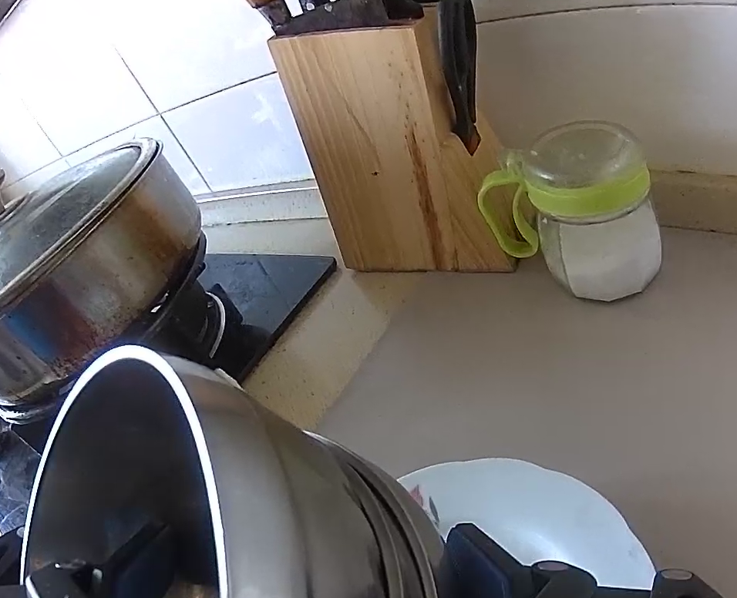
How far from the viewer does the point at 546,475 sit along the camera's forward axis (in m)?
0.259

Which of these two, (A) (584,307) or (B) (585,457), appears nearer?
(B) (585,457)

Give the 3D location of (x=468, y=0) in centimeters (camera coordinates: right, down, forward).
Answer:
(6.9, -20.0, 34.4)

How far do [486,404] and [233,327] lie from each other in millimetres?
263

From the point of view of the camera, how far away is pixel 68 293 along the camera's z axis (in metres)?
0.359

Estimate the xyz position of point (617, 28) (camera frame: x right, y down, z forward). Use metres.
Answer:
(0.167, -0.185, 0.329)

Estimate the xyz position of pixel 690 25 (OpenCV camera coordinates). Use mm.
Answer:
(206, -182, 297)

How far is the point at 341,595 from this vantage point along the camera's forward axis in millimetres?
80

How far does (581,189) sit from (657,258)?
8.0 cm

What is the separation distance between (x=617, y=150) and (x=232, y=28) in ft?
1.223

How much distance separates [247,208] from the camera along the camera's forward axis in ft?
2.254

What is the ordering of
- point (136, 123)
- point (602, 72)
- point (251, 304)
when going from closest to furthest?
point (602, 72), point (251, 304), point (136, 123)

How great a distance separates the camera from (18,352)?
1.181 feet

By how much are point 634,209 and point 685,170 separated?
0.334 ft

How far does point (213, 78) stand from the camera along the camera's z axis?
1.862 feet

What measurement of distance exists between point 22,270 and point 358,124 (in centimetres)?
24.8

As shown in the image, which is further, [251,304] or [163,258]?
[251,304]

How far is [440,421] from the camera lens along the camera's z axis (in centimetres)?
33.9

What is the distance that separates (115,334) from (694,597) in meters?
0.399

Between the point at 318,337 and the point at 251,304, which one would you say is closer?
the point at 318,337

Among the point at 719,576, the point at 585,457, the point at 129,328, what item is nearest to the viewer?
the point at 719,576

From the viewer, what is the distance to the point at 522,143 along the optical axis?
0.436 metres

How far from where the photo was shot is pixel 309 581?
0.247 feet
